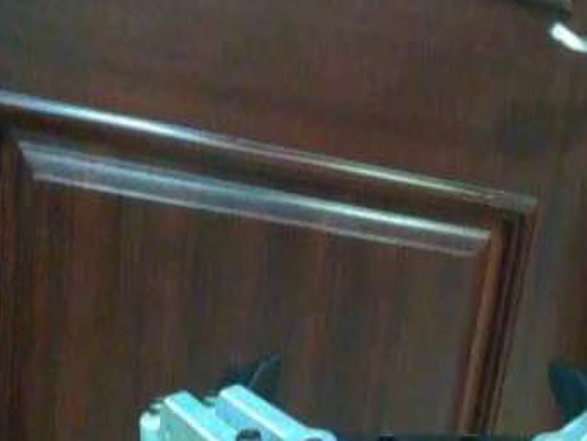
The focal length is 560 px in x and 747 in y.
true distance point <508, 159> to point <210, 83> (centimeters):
25.7
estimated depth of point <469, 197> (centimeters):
48.0
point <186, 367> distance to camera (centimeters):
52.2
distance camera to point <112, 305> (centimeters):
50.9
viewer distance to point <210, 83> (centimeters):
46.2
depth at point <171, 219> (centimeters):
48.9
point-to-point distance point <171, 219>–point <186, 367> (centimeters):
10.3
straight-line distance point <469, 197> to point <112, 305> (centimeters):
31.4
